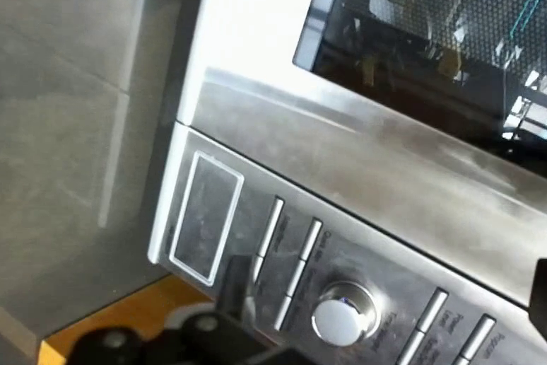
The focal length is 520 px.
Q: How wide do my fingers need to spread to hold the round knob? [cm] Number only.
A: 3
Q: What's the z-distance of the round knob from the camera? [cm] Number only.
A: 23
